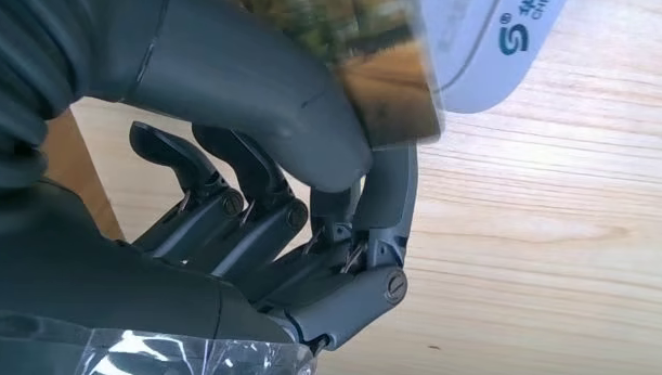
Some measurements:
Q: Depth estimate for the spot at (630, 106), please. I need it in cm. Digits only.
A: 17.5
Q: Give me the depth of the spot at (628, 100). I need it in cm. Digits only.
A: 17.4
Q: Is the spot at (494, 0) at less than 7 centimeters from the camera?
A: No
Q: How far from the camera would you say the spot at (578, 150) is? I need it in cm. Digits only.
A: 19.0
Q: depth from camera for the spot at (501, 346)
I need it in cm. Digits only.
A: 27.7
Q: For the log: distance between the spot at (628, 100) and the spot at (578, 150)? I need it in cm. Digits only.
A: 2.7
